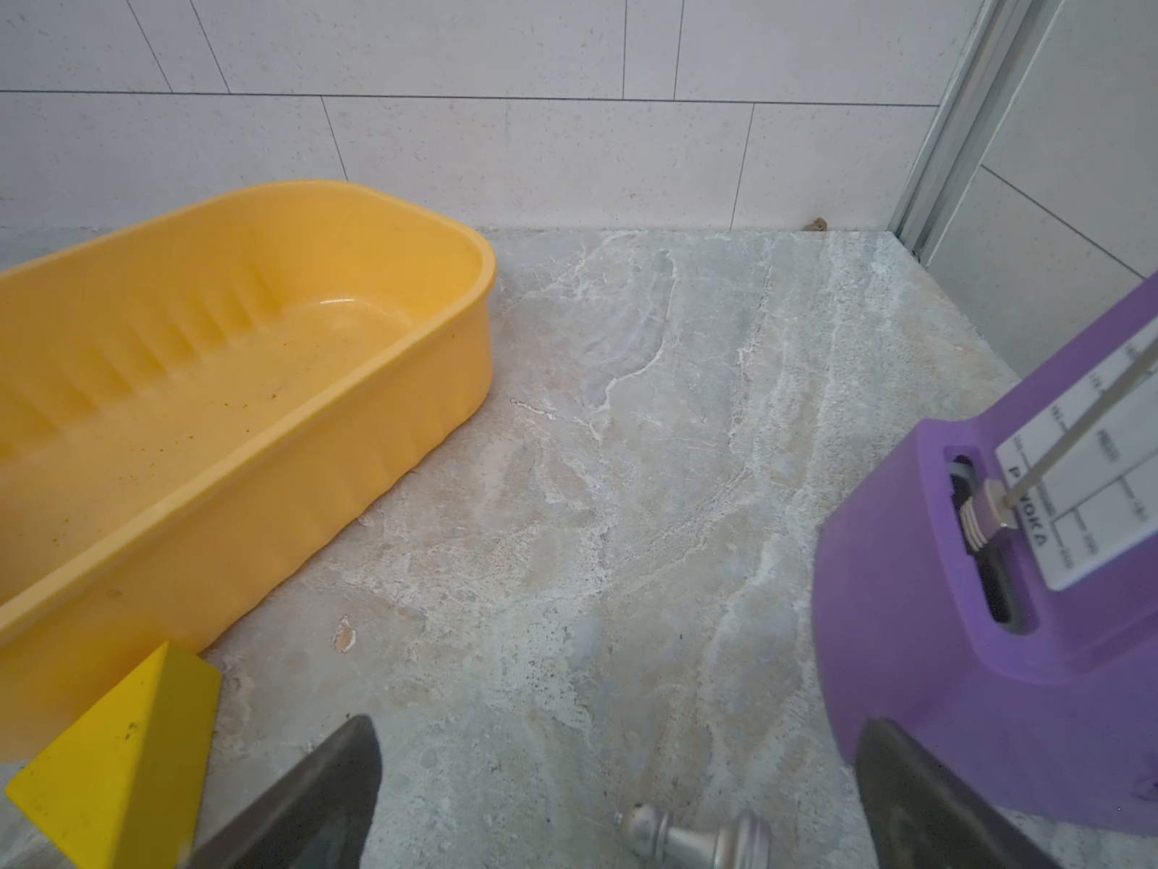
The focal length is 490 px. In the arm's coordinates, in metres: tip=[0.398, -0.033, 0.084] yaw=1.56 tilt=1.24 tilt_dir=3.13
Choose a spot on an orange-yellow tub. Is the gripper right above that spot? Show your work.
Orange-yellow tub: pixel (205, 378)
Where the gripper would land: (614, 817)
Error right in the image ≈ -0.219 m
Error up in the image ≈ 0.175 m
Image right, in the arm's axes = (cos(yaw), sin(yaw)) = (cos(1.56), sin(1.56)) = (0.011, 1.000)
Image up, in the arm's axes = (-sin(yaw), cos(yaw)) = (-1.000, 0.011)
Move = error right · image right + error up · image up = -0.219 · (0.011, 1.000) + 0.175 · (-1.000, 0.011) = (-0.177, -0.217) m
Target = tip + move = (0.398, -0.033) + (-0.177, -0.217) = (0.221, -0.250) m
Length of the move = √((-0.177)² + (-0.217)²) = 0.280 m
Lined up (within 0.02 m)? 0.280 ≥ 0.02, so no
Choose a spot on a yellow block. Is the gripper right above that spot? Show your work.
Yellow block: pixel (108, 788)
Where the gripper would land: (614, 817)
Error right in the image ≈ -0.133 m
Error up in the image ≈ 0.000 m
Image right, in the arm's axes = (cos(yaw), sin(yaw)) = (cos(1.56), sin(1.56)) = (0.011, 1.000)
Image up, in the arm's axes = (-sin(yaw), cos(yaw)) = (-1.000, 0.011)
Move = error right · image right + error up · image up = -0.133 · (0.011, 1.000) + 0.000 · (-1.000, 0.011) = (-0.001, -0.133) m
Target = tip + move = (0.398, -0.033) + (-0.001, -0.133) = (0.397, -0.166) m
Length of the move = √((-0.001)² + (-0.133)²) = 0.133 m
Lined up (within 0.02 m)? 0.133 ≥ 0.02, so no
